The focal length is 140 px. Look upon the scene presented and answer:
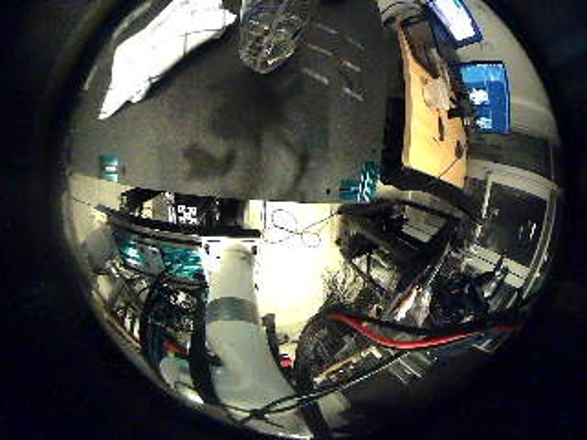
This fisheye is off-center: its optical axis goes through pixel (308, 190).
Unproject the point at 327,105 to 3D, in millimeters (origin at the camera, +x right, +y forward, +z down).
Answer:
(23, 209, -134)

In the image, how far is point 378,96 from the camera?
0.248 metres

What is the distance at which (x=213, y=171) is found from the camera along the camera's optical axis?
162 millimetres

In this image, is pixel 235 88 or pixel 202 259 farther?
pixel 202 259

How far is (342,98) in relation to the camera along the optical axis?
0.710ft

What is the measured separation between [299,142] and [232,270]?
0.279 metres

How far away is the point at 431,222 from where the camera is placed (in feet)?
4.798

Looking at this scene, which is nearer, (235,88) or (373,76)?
(235,88)

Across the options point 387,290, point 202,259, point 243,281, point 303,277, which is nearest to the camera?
point 243,281

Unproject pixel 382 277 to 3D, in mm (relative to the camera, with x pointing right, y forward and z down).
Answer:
(673, 1091, 900)

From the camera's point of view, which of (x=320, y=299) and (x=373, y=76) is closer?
(x=373, y=76)

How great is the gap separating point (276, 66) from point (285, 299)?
6.179ft

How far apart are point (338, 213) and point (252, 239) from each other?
3.661ft

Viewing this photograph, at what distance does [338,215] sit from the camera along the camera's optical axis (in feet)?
4.379

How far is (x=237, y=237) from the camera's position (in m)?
0.261

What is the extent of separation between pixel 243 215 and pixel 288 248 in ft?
2.318

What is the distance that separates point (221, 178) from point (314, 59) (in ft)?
0.805

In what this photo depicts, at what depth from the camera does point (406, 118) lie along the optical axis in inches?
13.50

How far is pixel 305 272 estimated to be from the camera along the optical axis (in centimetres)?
130.8

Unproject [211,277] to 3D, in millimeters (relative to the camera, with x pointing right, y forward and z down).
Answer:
(-205, 201, 186)

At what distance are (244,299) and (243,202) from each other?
0.517 m

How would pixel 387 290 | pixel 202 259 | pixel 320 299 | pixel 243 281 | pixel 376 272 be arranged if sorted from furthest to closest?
pixel 320 299 → pixel 376 272 → pixel 387 290 → pixel 202 259 → pixel 243 281

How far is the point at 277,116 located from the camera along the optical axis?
18.3cm
